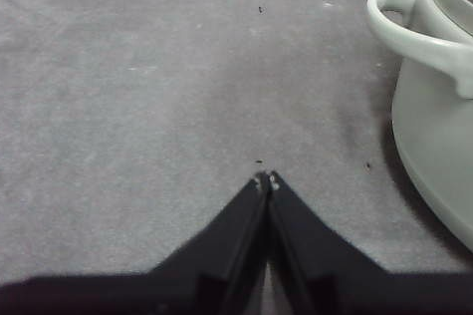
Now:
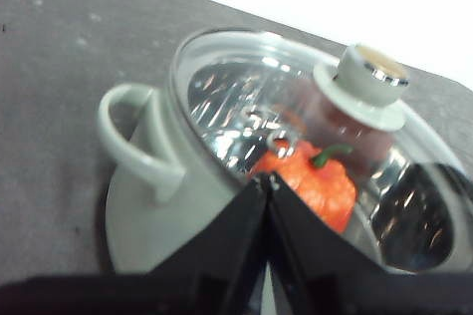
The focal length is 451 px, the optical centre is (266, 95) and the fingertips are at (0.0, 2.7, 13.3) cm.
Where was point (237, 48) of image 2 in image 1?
out of view
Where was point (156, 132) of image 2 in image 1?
[439, 19]
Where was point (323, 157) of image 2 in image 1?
out of view
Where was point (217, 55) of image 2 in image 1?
out of view
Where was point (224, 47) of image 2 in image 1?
out of view
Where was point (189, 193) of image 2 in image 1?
out of view
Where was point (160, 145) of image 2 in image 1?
[448, 30]
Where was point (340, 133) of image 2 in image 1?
out of view
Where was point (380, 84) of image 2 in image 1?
out of view
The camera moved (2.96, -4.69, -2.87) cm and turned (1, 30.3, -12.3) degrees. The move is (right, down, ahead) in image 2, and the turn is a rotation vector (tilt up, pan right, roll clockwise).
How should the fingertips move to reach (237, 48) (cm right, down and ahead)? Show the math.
In image 1: out of view, so can't triangulate
Estimated depth ≈ 35.7 cm
Right of the camera = (x - centre x) * depth / focal length = (237 - 266) * 35.7 / 451 = -2.3 cm
Down from the camera = (y - centre y) * depth / focal length = (48 - 95) * 35.7 / 451 = -3.7 cm
From the fingertips = (right, down, depth) - fingertips = (-2.3, -3.7, 35.7) - (0.0, 2.7, 13.3) = (-2.3, -6.4, 22.4) cm
Would the fingertips close on that exact spot? no
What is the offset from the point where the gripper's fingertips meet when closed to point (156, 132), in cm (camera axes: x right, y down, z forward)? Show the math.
In image 1: (439, 19)
Lens distortion: small
Without the rotation = (439, 19) rotated by (-1, -30.3, 12.3) degrees = (204, 43)
Parallax in y = 43 - 132 = -89 px
Pixels from centre = 43 - 95 = -52 px
Depth = (focal length * move down - pixels from centre * move ahead) / parallax = (451 * (-4.69) - (-52) * (-2.87)) / (-89) = (-2115.19 - 149.24) / (-89) = -2264.43 / (-89) = 25.4 cm
Right of the camera = (x - centre x) * depth / focal length = (156 - 266) * 25.4 / 451 = -6.2 cm
Down from the camera = (y - centre y) * depth / focal length = (132 - 95) * 25.4 / 451 = 2.1 cm
From the fingertips = (right, down, depth) - fingertips = (-6.2, 2.1, 25.4) - (0.0, 2.7, 13.3) = (-6.2, -0.6, 12.1) cm
Would the fingertips close on that exact spot? no
